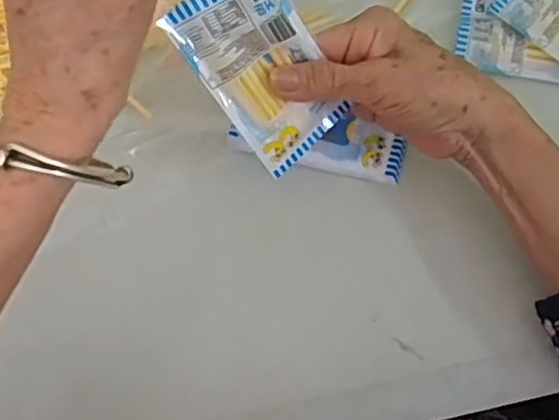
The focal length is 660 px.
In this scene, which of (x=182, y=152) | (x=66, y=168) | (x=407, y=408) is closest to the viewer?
(x=66, y=168)

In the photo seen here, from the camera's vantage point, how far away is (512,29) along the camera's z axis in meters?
0.394

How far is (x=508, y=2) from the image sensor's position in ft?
1.293

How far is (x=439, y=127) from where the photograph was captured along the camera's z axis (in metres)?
0.328

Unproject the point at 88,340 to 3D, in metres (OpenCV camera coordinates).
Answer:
(-0.105, 0.070, 0.399)

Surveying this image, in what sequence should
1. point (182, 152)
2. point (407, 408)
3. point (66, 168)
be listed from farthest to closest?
point (182, 152)
point (407, 408)
point (66, 168)

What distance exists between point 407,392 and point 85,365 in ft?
0.589

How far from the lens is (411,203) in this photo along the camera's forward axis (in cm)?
39.2

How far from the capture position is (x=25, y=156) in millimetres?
252

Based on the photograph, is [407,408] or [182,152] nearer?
[407,408]

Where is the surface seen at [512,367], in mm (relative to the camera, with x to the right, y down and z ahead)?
(131, 86, 366)

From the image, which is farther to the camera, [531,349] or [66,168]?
[531,349]

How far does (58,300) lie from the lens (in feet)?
1.302

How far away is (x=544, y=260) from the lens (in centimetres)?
33.4

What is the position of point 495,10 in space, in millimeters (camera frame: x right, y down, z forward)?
(140, -129, 398)

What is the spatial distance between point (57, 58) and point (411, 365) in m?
0.244

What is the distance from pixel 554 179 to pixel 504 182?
25 millimetres

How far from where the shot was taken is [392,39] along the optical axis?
32.8cm

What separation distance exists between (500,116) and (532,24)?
109 millimetres

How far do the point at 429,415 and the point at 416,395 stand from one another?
0.012m

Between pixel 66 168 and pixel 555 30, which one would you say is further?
pixel 555 30

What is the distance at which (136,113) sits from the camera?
0.412 meters

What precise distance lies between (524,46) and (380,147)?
4.48 inches
